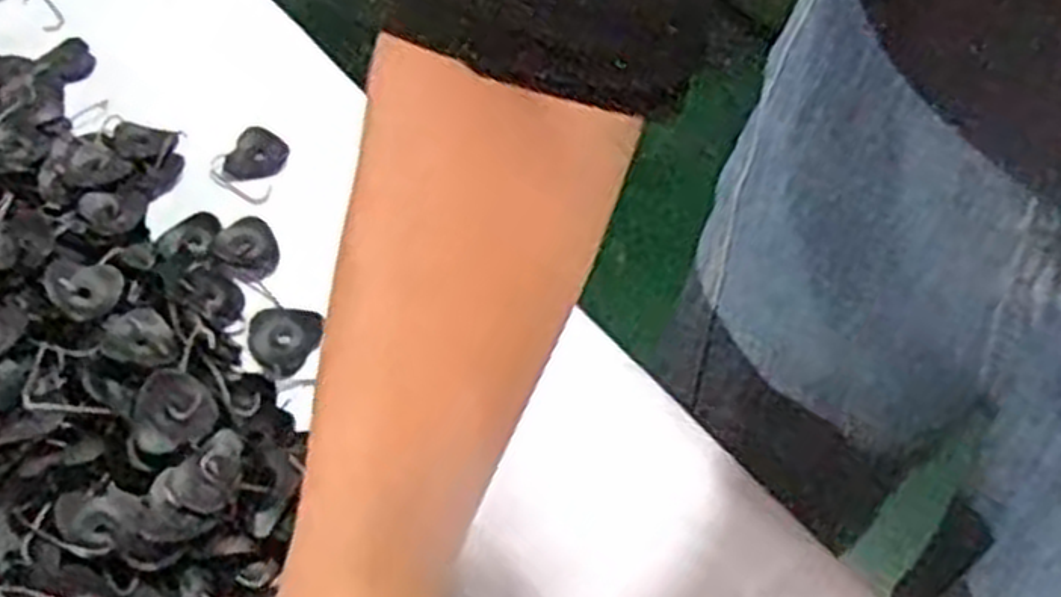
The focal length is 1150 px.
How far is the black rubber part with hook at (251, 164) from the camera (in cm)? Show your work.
Endpoints: (274, 132), (233, 193)
Real size ≈ 4.1 cm
Apparent size = √((274 − 233)² + (193 − 132)²) = 73 px
Distance from the camera = focal length × real size / apparent size = 1150 × 4.1 / 73 = 64.6 cm
